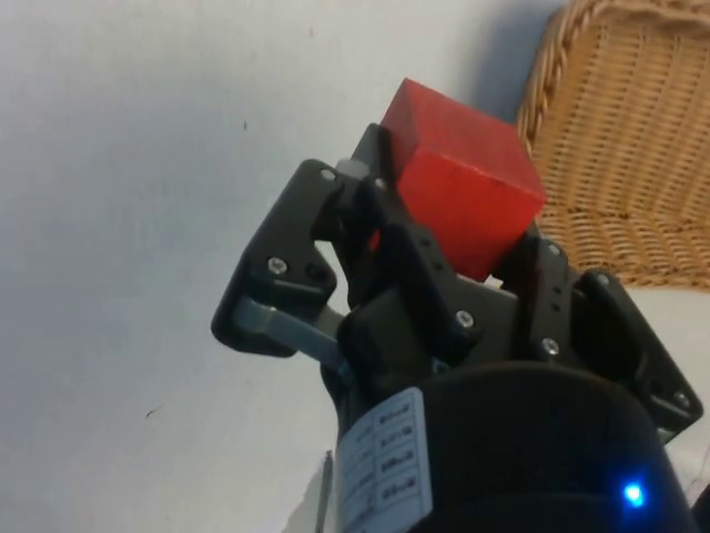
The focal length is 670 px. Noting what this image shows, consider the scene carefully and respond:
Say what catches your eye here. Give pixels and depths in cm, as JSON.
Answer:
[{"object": "cube", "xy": [467, 208], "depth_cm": 19.4}]

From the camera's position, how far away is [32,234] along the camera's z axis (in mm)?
430

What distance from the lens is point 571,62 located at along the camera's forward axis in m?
0.420

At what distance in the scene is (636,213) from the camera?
0.497m

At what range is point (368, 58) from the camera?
1.341ft

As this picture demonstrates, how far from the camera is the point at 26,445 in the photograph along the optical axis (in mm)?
525

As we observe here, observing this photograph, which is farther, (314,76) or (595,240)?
(595,240)

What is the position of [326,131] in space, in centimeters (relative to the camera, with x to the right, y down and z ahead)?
(-1.9, -9.3, 42.9)

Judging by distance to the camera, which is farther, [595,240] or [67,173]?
[595,240]

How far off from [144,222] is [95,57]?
106 millimetres

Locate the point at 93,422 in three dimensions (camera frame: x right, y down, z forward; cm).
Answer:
(-20.3, 11.1, 52.5)

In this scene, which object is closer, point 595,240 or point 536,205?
point 536,205

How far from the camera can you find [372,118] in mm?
430

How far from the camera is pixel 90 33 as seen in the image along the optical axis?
371mm

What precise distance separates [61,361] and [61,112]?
187mm

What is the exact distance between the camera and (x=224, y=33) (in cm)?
38.4

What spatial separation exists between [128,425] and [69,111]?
255 millimetres

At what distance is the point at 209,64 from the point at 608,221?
29.6 cm
